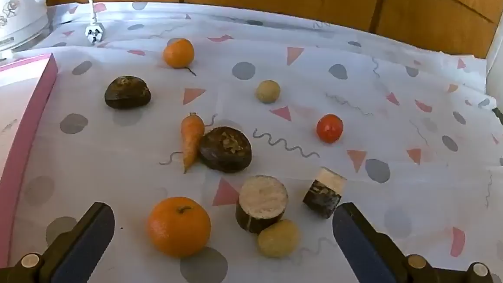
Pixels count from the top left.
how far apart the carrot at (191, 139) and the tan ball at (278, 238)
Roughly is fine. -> 0.11 m
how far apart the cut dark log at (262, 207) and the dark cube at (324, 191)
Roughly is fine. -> 0.05 m
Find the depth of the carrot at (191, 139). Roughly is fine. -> 0.23 m
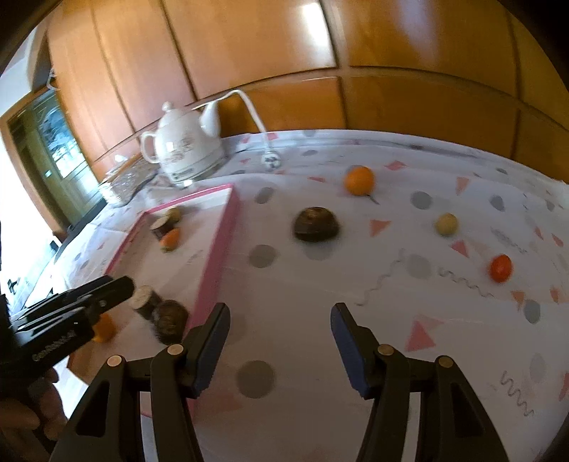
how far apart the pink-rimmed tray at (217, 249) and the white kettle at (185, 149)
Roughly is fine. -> 0.28 m
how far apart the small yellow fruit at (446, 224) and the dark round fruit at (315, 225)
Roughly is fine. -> 0.15 m
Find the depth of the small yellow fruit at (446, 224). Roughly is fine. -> 0.19 m
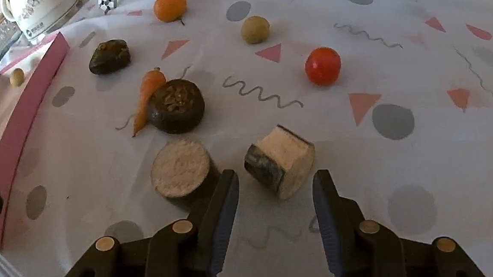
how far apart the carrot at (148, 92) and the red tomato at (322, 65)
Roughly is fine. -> 0.13 m
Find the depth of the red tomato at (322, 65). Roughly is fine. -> 0.18 m
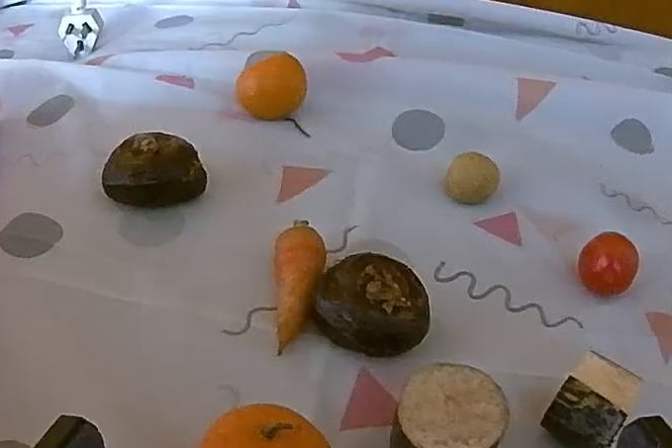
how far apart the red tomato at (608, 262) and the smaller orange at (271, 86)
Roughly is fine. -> 0.20 m
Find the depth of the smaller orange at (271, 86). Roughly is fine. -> 0.33 m
